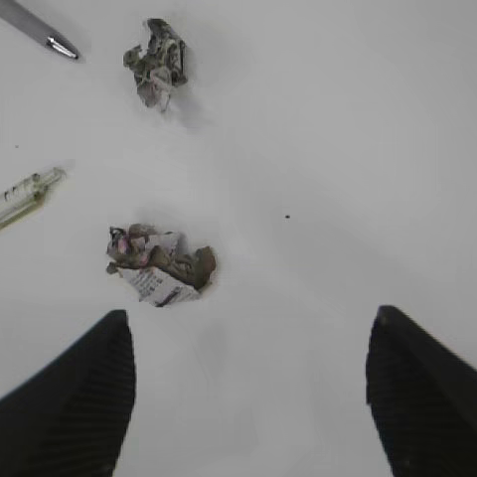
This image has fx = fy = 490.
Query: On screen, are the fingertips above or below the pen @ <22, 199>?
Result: The fingertips appear below the pen @ <22, 199> in the picture.
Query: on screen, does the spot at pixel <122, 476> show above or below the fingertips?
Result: In the image, the spot at pixel <122, 476> is below the fingertips.
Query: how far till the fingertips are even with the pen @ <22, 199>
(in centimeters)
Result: About 14.4 centimeters, forward only.
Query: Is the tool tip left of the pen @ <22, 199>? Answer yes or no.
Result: No
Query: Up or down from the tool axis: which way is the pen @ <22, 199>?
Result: It's down.
